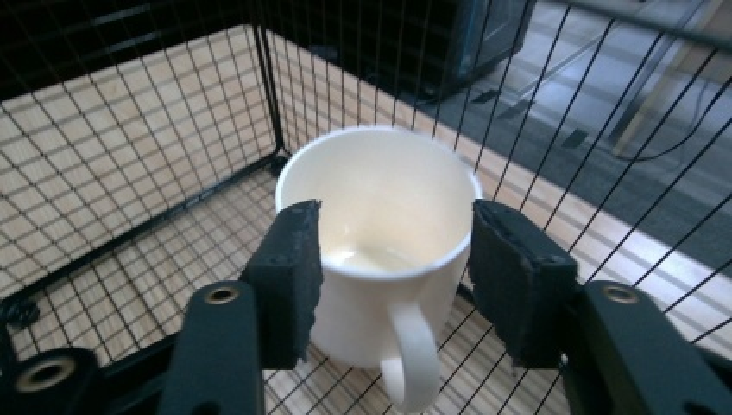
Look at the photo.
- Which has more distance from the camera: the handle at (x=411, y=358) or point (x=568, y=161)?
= point (x=568, y=161)
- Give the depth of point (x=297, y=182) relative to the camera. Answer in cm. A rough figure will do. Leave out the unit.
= 16
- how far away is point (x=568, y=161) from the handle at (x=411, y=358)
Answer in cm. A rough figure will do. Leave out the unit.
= 135
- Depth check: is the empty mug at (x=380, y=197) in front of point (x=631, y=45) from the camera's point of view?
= Yep
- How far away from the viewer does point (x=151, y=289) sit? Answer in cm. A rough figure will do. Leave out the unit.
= 22
